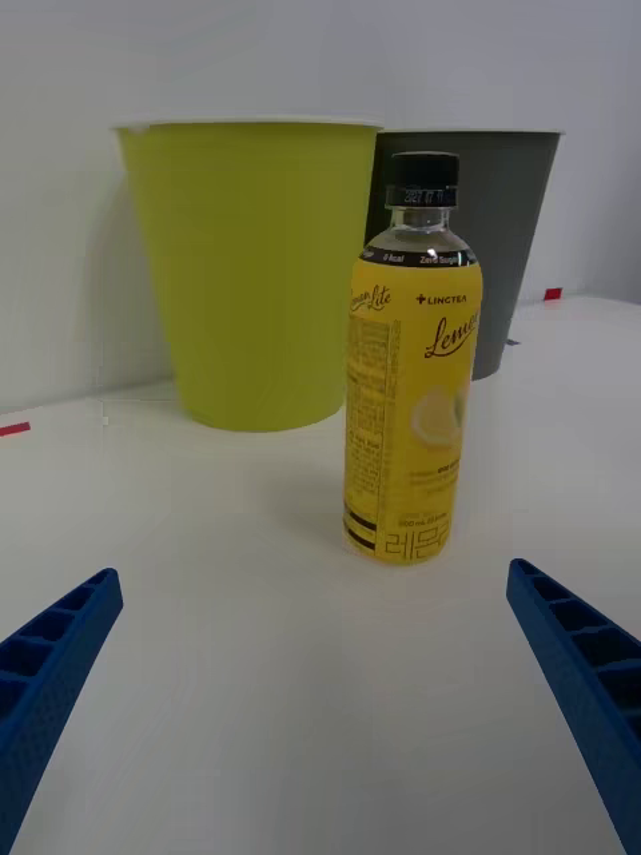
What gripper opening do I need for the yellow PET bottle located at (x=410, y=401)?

approx. 0.060 metres

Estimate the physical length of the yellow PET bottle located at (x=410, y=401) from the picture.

approx. 0.203 metres

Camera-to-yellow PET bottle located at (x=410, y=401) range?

approx. 0.246 metres

